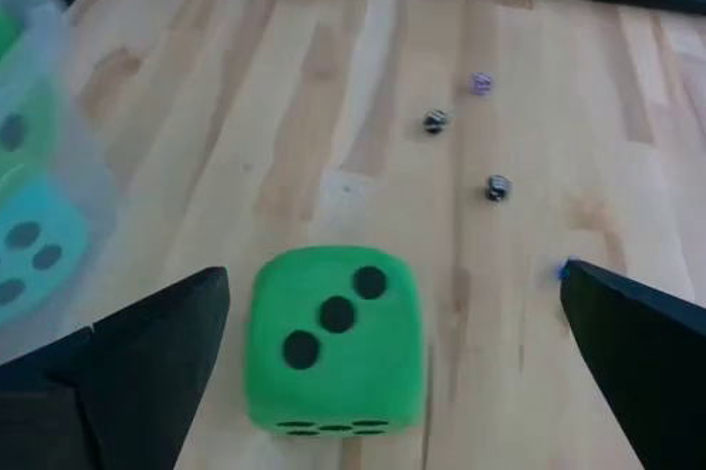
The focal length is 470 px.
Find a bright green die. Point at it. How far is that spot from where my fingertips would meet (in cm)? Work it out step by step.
Where the fingertips would meet: at (407, 290), depth ≈ 10.9 cm
Bright green die: at (334, 357), depth ≈ 19.4 cm
Ahead = object depth - fingertip depth = 19.4 - 10.9 = 8.5 cm
Right of the fingertips ≈ -2.2 cm
Down from the fingertips ≈ 4.2 cm
Total distance = √(ahead² + right² + down²) = √(8.5² + (-2.2)² + 4.2²) = 9.7 cm
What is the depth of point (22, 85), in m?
0.18
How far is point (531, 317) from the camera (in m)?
0.29
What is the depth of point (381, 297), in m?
0.21
